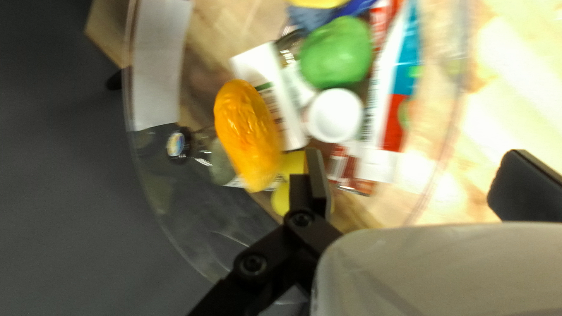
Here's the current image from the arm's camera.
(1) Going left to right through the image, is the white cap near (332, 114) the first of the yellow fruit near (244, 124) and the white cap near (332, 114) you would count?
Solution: no
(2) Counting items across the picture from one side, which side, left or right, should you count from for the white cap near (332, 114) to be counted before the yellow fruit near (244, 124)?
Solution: right
